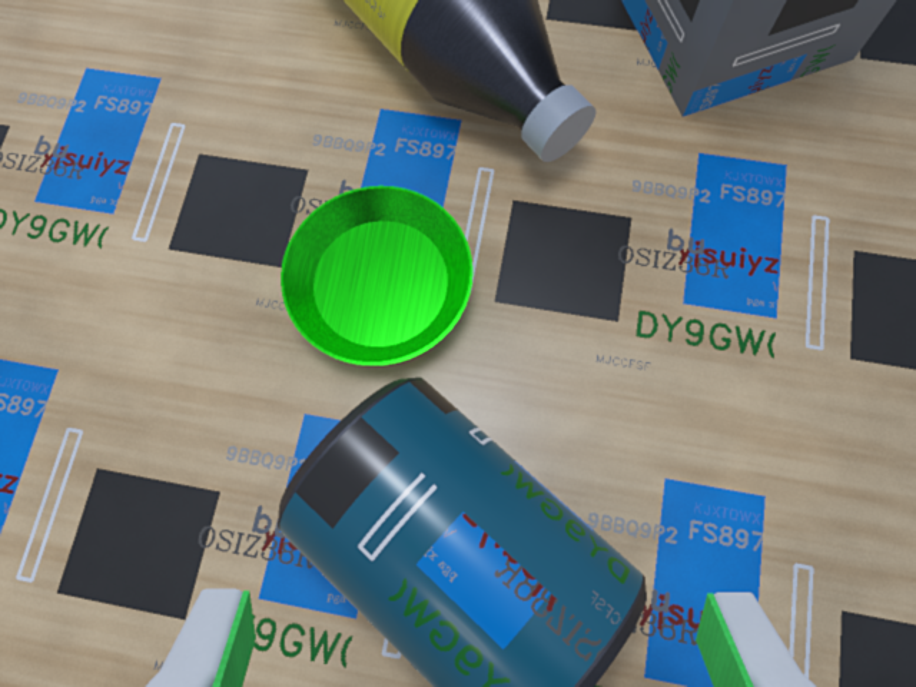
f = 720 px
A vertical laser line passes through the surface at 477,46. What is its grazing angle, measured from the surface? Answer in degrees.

51°.

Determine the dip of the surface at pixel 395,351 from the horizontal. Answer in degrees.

47°.

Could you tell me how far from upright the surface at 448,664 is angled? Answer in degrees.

45°.

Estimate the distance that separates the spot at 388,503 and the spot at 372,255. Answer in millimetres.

135 mm.

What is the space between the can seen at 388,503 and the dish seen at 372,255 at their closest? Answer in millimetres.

18 mm.

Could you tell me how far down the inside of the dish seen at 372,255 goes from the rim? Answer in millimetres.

12 mm.

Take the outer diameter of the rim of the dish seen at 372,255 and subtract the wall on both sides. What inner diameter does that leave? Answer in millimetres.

80 mm.

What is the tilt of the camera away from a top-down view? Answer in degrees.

17°.

